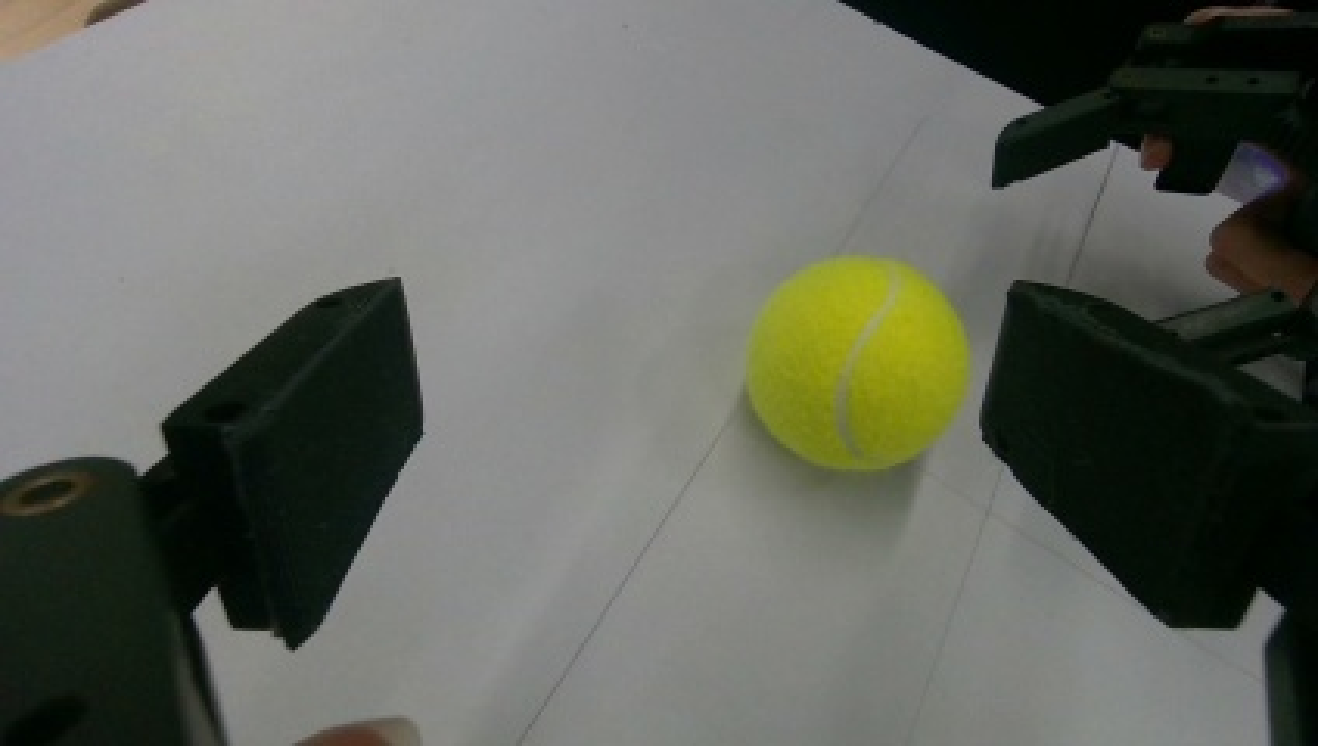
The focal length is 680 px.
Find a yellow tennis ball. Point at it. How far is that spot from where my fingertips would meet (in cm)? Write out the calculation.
Where the fingertips would meet: pixel (688, 344), depth: about 10.8 cm
Yellow tennis ball: pixel (859, 362), depth: about 18.3 cm
Ahead = object depth - fingertip depth = 18.3 - 10.8 = 7.5 cm
Right of the fingertips: about 5.0 cm
Down from the fingertips: about 0.2 cm
Total distance = sqrt(ahead^2 + right^2 + down^2) = sqrt(7.5^2 + 5.0^2 + 0.2^2) = 9.0 cm
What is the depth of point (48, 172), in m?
0.23
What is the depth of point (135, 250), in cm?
22.2
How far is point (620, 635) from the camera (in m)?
0.19
